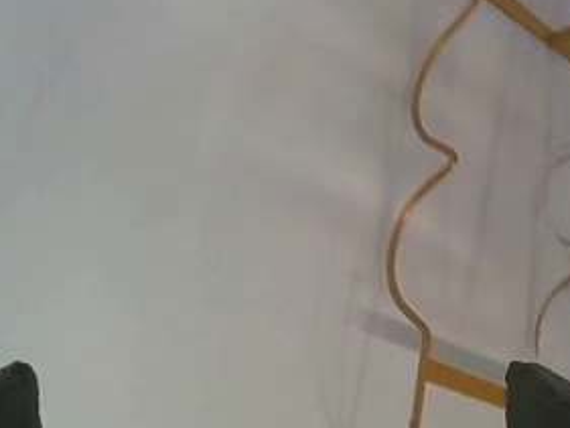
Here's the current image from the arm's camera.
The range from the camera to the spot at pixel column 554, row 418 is 12.1 cm.
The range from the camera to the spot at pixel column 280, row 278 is 41.0 cm.
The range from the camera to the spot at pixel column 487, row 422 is 49.3 cm.
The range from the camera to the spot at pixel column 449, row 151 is 50.2 cm.
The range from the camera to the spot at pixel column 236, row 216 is 39.9 cm.
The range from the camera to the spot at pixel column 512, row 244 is 53.1 cm.
